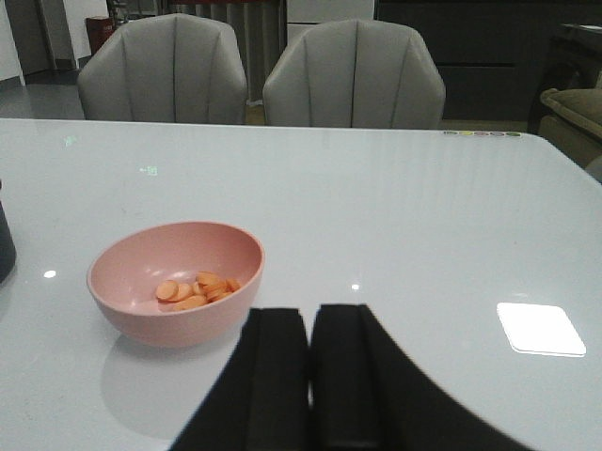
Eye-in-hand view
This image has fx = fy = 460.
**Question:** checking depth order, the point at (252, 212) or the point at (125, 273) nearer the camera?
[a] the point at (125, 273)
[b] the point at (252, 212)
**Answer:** a

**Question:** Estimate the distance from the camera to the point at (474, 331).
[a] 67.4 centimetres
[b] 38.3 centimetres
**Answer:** b

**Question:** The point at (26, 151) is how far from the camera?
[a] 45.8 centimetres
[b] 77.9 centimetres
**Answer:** b

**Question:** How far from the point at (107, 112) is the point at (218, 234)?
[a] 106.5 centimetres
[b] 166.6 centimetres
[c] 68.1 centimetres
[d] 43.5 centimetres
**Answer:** a

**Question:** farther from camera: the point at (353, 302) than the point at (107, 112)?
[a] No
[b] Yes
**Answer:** a

